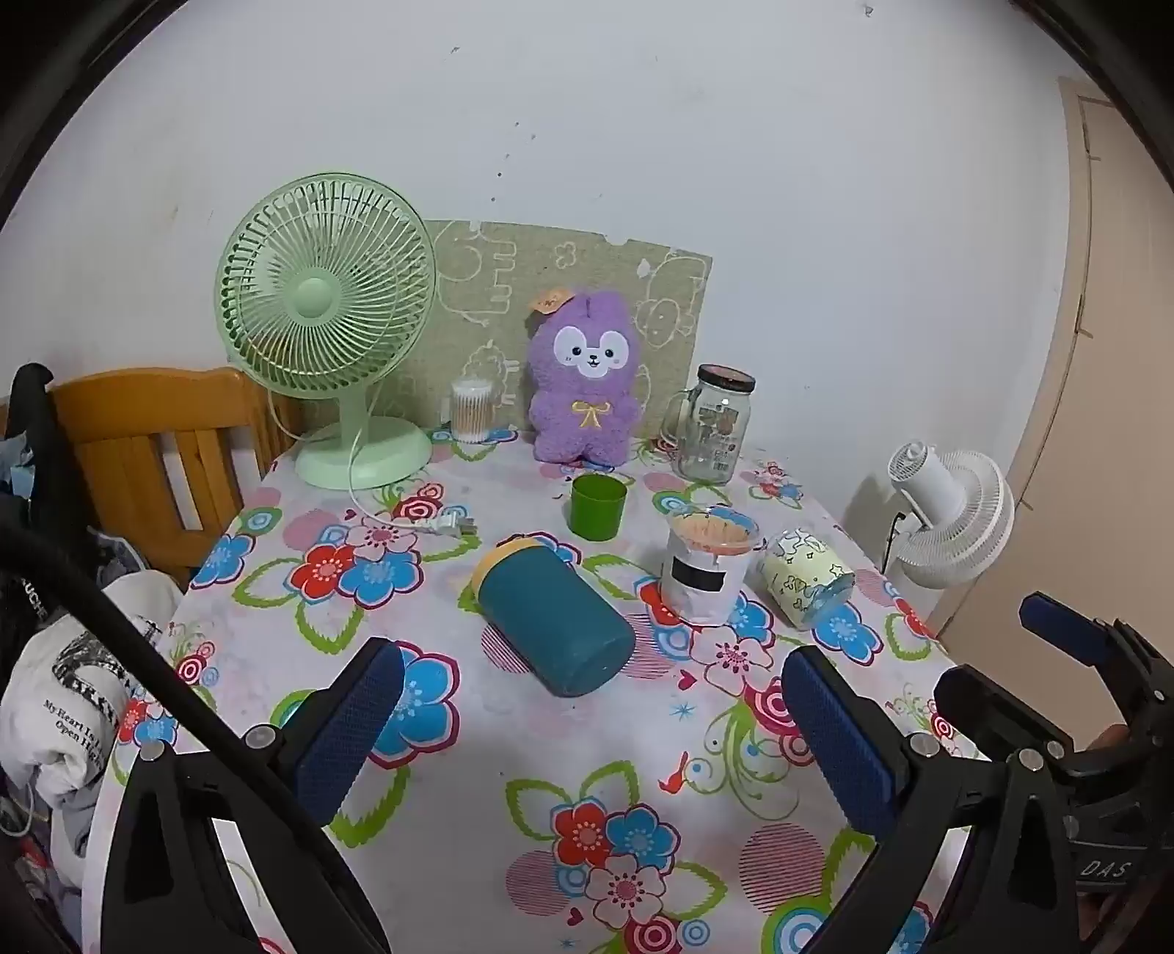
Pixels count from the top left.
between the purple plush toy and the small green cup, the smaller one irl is the small green cup.
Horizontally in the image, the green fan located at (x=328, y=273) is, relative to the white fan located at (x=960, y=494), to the left.
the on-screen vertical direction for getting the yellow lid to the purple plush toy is up
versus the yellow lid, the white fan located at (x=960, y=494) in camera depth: farther
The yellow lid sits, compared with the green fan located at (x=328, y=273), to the right in the photo.
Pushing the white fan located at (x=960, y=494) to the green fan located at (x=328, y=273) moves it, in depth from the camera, closer
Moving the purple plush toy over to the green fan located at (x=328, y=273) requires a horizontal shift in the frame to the left.
